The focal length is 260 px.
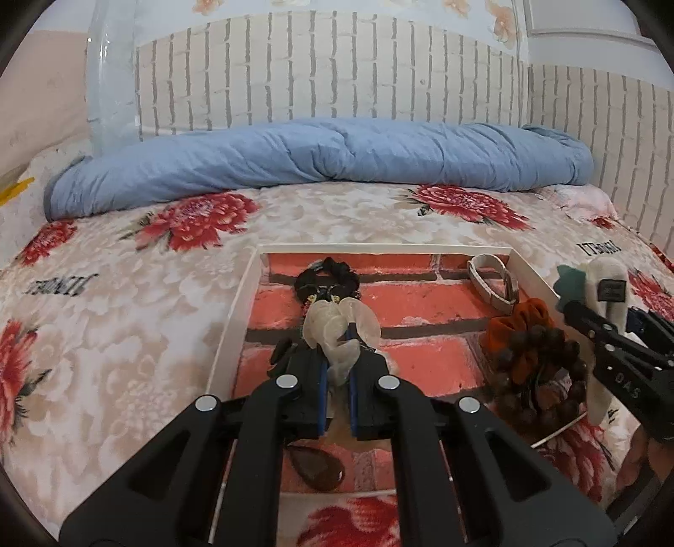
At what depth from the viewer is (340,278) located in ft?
0.859

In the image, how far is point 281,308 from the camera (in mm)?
243

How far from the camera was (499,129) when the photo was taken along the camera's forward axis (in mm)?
666

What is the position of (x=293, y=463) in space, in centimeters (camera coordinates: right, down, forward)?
(-2.6, 11.9, 12.4)

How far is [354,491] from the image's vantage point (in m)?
0.110

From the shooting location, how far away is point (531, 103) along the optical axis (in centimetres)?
85.1

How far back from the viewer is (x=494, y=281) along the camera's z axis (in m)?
0.287

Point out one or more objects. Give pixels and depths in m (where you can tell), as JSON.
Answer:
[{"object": "orange scrunchie", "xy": [522, 324], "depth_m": 0.179}, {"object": "cream scrunchie", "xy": [337, 332], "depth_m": 0.109}, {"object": "clip", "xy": [607, 277]}, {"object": "brick-patterned tray", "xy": [236, 319], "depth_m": 0.198}, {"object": "rolled blue duvet", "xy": [319, 155], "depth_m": 0.556}, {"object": "wooden bead bracelet", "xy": [543, 370]}]

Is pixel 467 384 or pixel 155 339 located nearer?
pixel 467 384

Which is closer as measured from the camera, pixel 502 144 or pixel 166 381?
pixel 166 381

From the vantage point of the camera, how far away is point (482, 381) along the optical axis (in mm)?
174

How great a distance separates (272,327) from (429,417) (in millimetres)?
182

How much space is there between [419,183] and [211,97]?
82.7 centimetres

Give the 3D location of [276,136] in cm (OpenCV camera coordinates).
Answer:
(-14.2, -31.2, 55.0)

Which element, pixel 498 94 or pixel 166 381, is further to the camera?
pixel 498 94

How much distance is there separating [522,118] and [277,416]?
1.547 meters

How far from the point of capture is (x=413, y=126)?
2.199 ft

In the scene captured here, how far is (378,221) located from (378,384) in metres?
0.358
